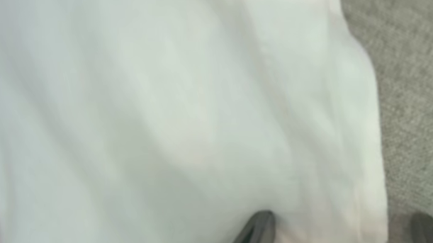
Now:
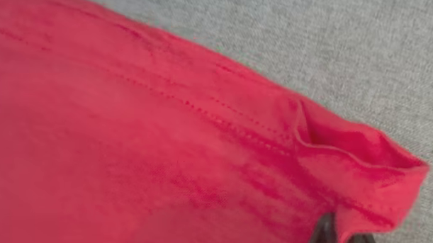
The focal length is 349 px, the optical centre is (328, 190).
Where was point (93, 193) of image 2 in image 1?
out of view
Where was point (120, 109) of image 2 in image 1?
out of view
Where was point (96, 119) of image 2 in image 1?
out of view
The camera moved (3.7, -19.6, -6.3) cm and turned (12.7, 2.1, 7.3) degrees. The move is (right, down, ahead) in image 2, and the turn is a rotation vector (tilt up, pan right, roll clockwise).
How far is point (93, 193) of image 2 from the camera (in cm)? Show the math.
Same point in image 1: out of view, so can't triangulate
Depth ≈ 11.6 cm
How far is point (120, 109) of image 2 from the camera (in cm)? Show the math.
Same point in image 1: out of view, so can't triangulate
Depth ≈ 11.7 cm
